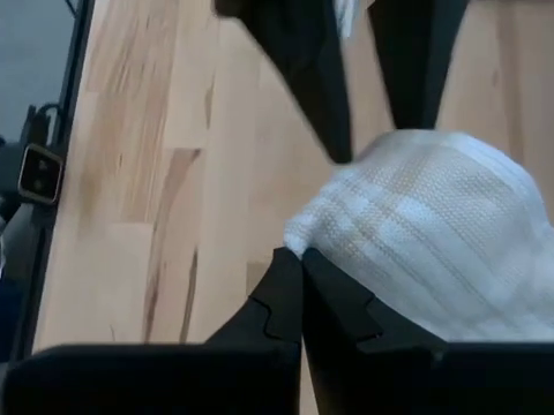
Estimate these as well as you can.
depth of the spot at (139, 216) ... 332mm
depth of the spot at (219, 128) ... 346mm
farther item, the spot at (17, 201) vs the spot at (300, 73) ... the spot at (17, 201)
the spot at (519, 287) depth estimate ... 130mm
